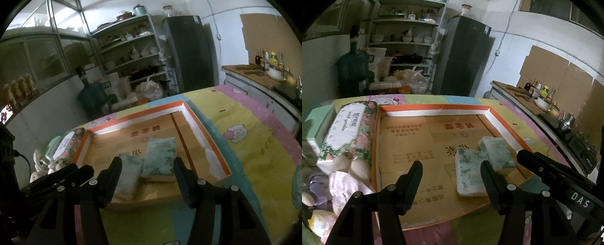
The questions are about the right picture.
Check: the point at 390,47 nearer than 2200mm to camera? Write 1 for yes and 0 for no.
1
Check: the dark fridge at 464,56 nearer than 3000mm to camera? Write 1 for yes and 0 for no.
1
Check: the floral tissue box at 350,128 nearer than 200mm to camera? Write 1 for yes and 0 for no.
1
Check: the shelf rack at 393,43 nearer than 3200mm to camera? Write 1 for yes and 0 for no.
1
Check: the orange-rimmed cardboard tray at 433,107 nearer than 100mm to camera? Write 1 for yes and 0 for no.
0
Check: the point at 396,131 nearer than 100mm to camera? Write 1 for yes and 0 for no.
0
